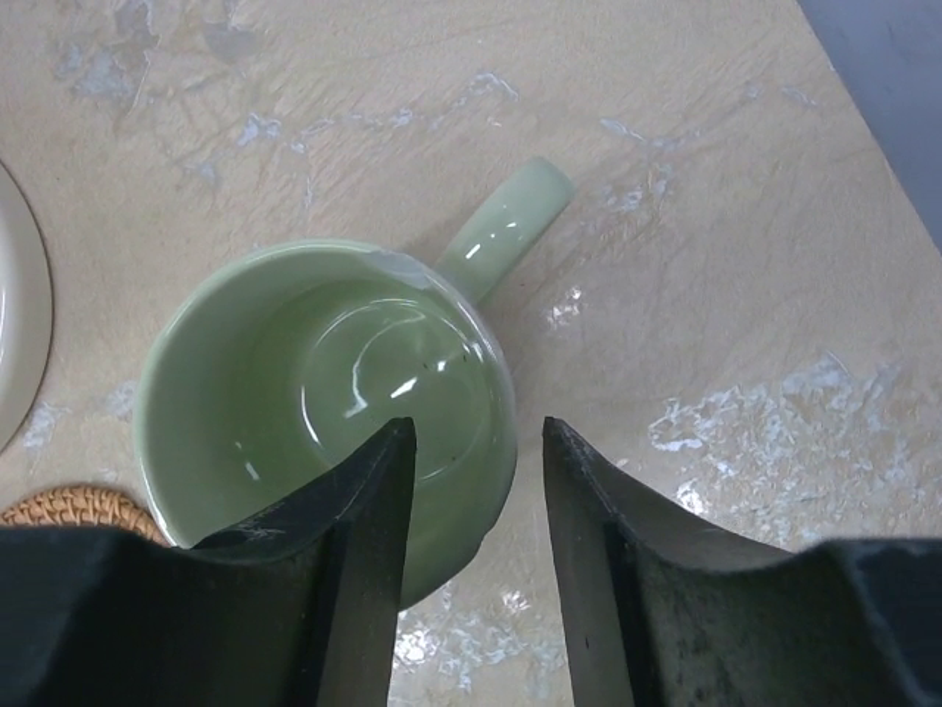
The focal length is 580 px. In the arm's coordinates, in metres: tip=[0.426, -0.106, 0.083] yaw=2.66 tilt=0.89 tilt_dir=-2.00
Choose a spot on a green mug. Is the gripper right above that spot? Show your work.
Green mug: at (312, 342)
Going straight down, the gripper lands at: (487, 416)
Offset right in the image ≈ -0.056 m
Offset up in the image ≈ 0.025 m
Image right, in the arm's axes = (cos(yaw), sin(yaw)) = (cos(2.66), sin(2.66)) = (-0.886, 0.463)
Image up, in the arm's axes = (-sin(yaw), cos(yaw)) = (-0.463, -0.886)
Move = offset right × image right + offset up × image up = -0.056 × (-0.886, 0.463) + 0.025 × (-0.463, -0.886) = (0.038, -0.048) m
Goal = tip + move = (0.426, -0.106) + (0.038, -0.048) = (0.464, -0.154) m
Length of the move = √(0.038² + (-0.048)²) = 0.061 m
Lined up (within 0.02 m)? 0.061 ≥ 0.02, so no
